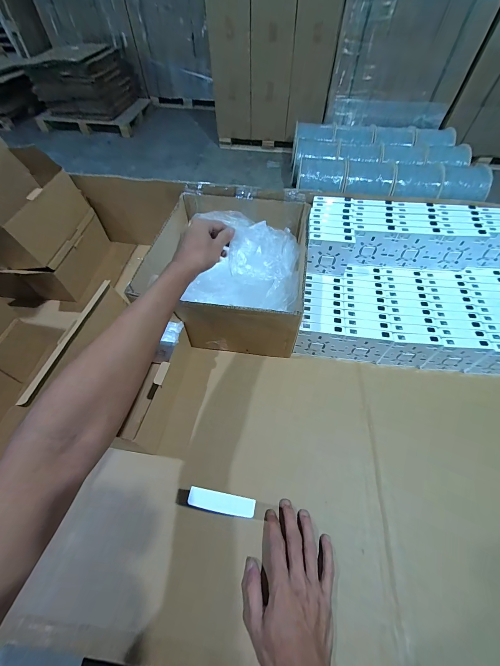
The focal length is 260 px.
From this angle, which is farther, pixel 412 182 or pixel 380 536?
pixel 412 182

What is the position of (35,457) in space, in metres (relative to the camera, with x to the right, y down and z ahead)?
(-0.170, 0.099, 0.209)

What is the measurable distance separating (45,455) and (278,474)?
337 mm

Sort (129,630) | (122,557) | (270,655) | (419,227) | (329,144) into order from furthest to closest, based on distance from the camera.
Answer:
(329,144) > (419,227) > (122,557) > (129,630) > (270,655)

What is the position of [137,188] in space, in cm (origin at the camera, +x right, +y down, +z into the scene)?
(-25.5, -32.7, 60.0)

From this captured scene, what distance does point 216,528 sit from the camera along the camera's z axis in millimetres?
390

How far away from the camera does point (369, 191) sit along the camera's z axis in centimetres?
188.1

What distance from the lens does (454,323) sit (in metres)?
0.50

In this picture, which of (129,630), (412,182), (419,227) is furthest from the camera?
(412,182)

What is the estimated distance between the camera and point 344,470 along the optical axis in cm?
43.9

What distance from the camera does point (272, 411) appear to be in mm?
494

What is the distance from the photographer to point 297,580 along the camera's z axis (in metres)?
0.33

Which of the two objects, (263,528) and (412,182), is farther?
(412,182)

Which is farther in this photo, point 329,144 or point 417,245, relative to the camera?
point 329,144

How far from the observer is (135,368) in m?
0.30

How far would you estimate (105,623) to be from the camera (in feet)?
1.08

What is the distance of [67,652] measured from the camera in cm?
31.1

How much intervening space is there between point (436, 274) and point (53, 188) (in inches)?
32.47

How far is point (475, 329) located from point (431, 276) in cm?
14.1

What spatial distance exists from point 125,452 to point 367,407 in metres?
0.43

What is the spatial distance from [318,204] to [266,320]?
0.30 m

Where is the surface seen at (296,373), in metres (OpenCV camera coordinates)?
(0.097, 0.085, 0.547)

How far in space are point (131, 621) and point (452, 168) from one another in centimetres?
272.1
